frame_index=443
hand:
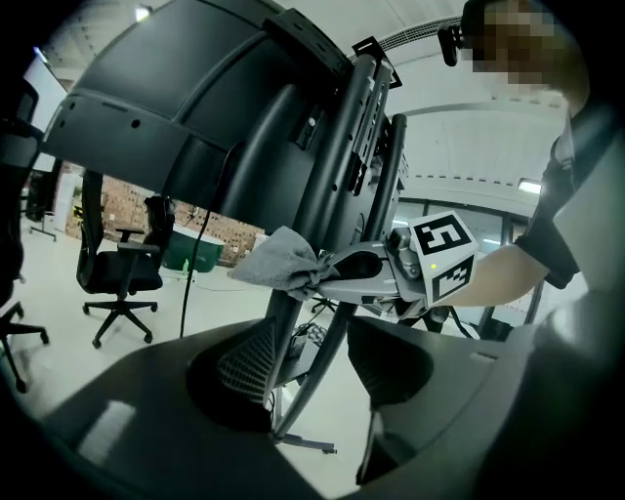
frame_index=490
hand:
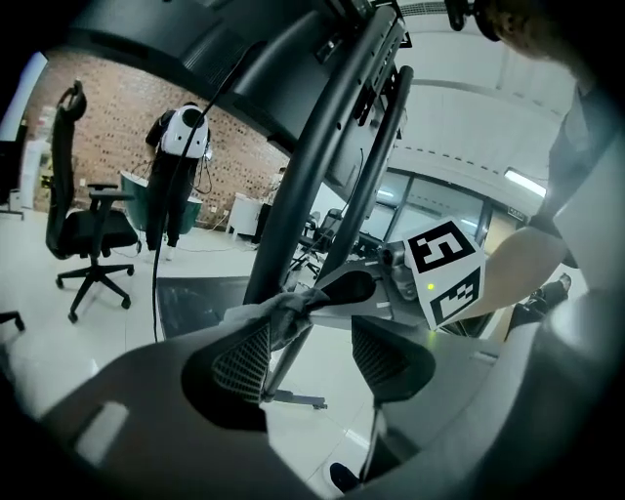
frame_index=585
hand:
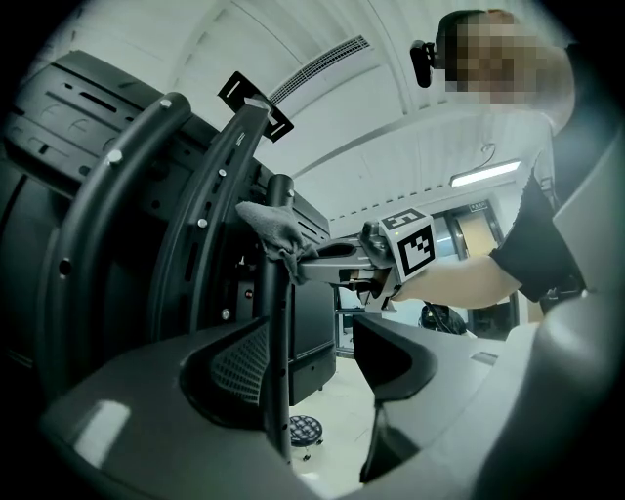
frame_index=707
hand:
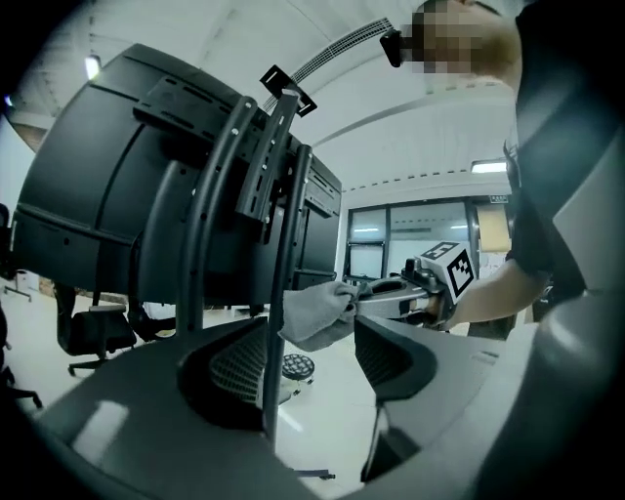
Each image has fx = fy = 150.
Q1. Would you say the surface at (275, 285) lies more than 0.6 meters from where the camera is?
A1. No.

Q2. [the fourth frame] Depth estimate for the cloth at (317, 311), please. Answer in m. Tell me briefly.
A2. The depth is 0.17 meters.

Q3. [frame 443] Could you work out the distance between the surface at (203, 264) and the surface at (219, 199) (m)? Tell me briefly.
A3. They're about 2.54 meters apart.

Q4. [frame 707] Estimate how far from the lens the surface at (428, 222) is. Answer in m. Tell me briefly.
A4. It's 2.57 meters away.

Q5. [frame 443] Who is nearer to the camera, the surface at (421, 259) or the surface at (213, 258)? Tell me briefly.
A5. I'd say the surface at (421, 259).

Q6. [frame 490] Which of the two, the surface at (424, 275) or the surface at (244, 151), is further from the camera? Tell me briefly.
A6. That would be the surface at (244, 151).

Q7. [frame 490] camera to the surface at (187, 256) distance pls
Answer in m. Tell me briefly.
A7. 1.46 meters, roughly.

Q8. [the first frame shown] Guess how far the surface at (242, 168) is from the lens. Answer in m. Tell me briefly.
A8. It's roughly 0.22 meters from the lens.

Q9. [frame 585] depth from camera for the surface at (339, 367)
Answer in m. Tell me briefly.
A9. The surface at (339, 367) sits about 2.18 meters away.

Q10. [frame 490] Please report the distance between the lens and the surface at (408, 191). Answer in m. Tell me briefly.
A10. Maybe 2.77 meters.

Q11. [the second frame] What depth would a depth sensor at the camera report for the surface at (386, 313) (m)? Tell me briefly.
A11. 0.13 meters, roughly.

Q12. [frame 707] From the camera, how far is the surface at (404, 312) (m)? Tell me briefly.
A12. Close to 0.17 meters.

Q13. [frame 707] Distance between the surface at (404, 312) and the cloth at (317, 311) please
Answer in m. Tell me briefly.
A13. Roughly 0.12 meters in a straight line.

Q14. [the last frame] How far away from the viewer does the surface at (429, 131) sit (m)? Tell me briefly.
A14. Maybe 1.30 meters.

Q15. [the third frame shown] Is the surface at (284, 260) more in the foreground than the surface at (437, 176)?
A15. Yes.

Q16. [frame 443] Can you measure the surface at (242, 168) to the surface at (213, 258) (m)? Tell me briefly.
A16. Around 2.57 meters, point to point.

